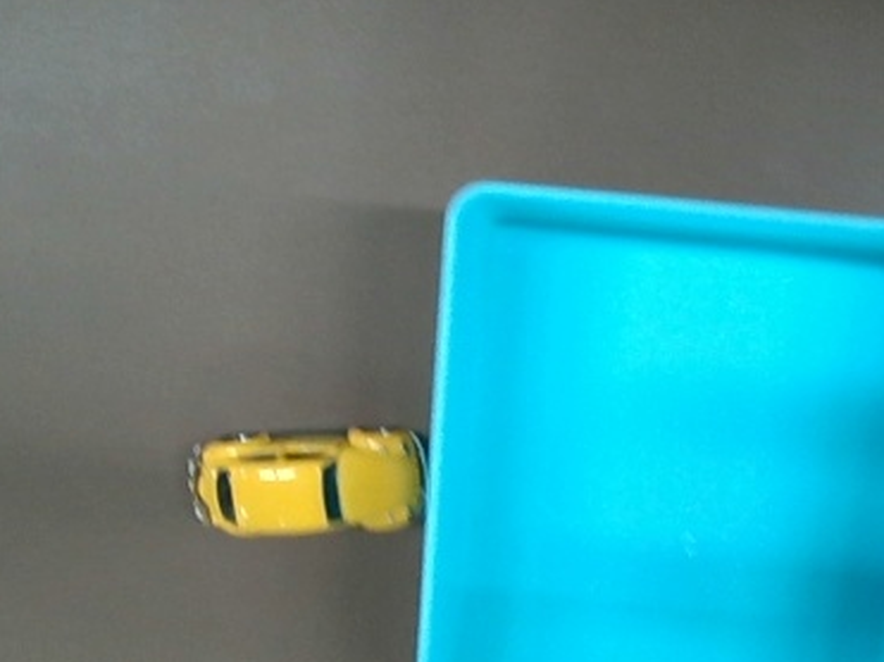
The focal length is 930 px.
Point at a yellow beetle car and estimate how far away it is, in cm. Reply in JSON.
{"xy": [360, 477], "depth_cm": 42.2}
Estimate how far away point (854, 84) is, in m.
0.407
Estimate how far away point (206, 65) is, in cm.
40.6
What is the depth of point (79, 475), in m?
0.448
